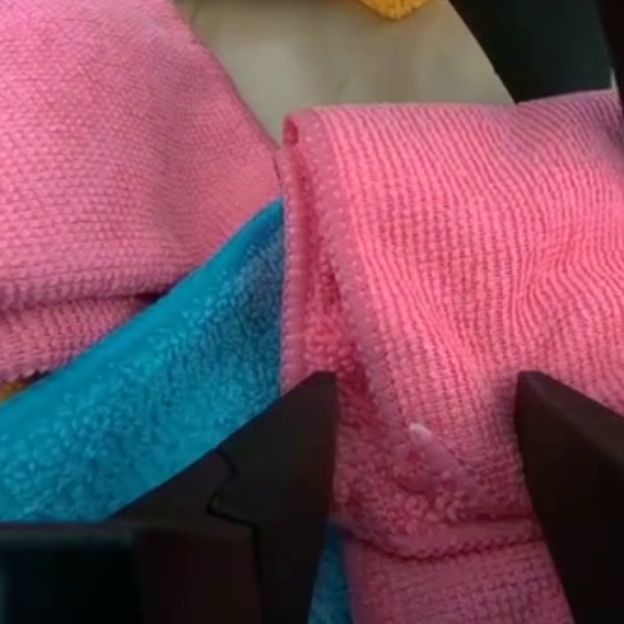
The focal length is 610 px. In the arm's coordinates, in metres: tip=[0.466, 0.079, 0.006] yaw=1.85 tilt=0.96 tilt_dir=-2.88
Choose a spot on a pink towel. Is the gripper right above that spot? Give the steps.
Pink towel: at (411, 417)
Going straight down, the gripper lands at: (435, 396)
Gap right in the image ≈ -0.005 m
Gap up in the image ≈ -0.006 m
Image right, in the arm's axes = (cos(yaw), sin(yaw)) = (cos(1.85), sin(1.85)) = (-0.276, 0.961)
Image up, in the arm's axes = (-sin(yaw), cos(yaw)) = (-0.961, -0.276)
Move = gap right · image right + gap up · image up = -0.005 · (-0.276, 0.961) + (-0.006) · (-0.961, -0.276) = (0.007, -0.003) m
Goal = tip + move = (0.466, 0.079) + (0.007, -0.003) = (0.473, 0.076) m
Distance to move = √(0.007² + (-0.003)²) = 0.008 m
Lined up (within 0.02 m)? 0.008 < 0.02, so yes
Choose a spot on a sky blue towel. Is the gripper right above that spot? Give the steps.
Sky blue towel: at (141, 439)
Going straight down, the gripper lands at: (435, 396)
Gap right in the image ≈ -0.049 m
Gap up in the image ≈ -0.011 m
Image right, in the arm's axes = (cos(yaw), sin(yaw)) = (cos(1.85), sin(1.85)) = (-0.276, 0.961)
Image up, in the arm's axes = (-sin(yaw), cos(yaw)) = (-0.961, -0.276)
Move = gap right · image right + gap up · image up = -0.049 · (-0.276, 0.961) + (-0.011) · (-0.961, -0.276) = (0.024, -0.044) m
Goal = tip + move = (0.466, 0.079) + (0.024, -0.044) = (0.490, 0.035) m
Distance to move = √(0.024² + (-0.044)²) = 0.050 m
Lined up (within 0.02 m)? 0.050 ≥ 0.02, so no
